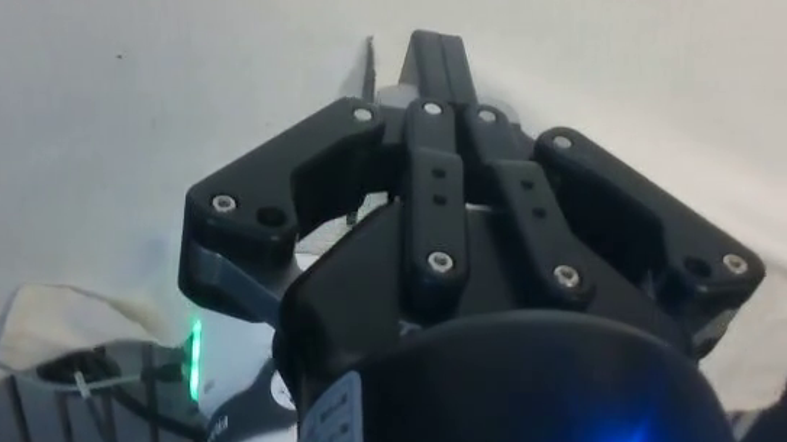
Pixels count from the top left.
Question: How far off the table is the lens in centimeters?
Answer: 46.4

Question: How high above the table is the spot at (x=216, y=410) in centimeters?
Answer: 11.9

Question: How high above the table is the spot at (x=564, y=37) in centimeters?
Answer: 0.0

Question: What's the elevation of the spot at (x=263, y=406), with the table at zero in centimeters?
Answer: 14.0

